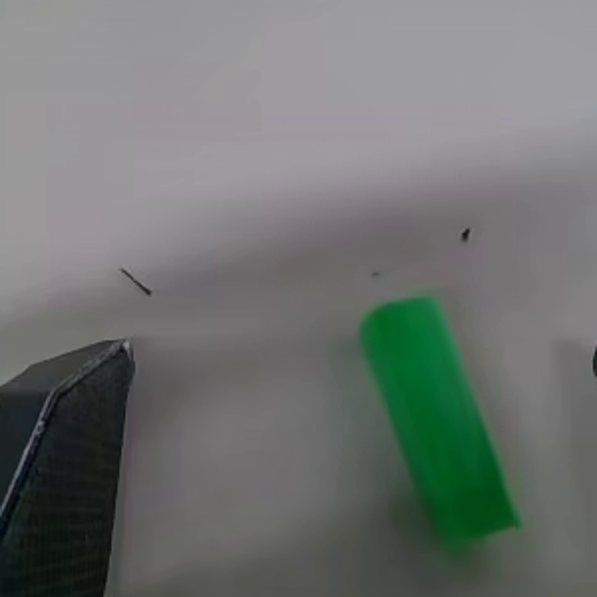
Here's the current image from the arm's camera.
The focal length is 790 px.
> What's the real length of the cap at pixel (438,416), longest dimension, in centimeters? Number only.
3.4
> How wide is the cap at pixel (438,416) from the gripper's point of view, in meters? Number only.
0.012
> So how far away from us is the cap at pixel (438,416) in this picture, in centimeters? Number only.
10.6
